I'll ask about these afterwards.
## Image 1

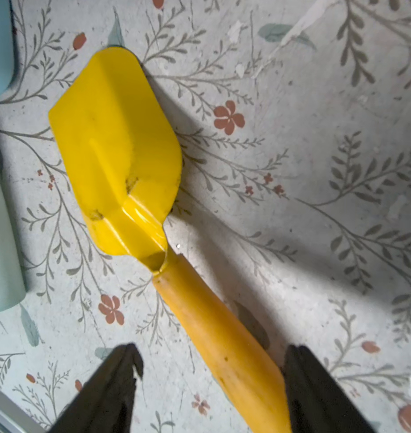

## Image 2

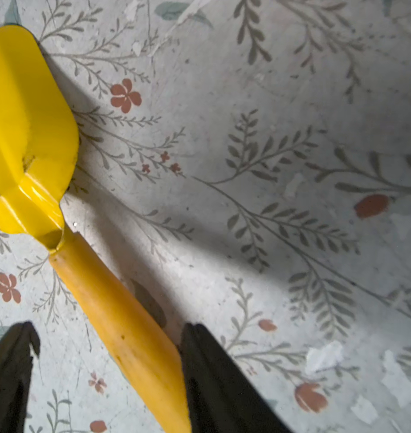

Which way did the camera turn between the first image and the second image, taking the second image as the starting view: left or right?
Left.
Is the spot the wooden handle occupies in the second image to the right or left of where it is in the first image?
Left.
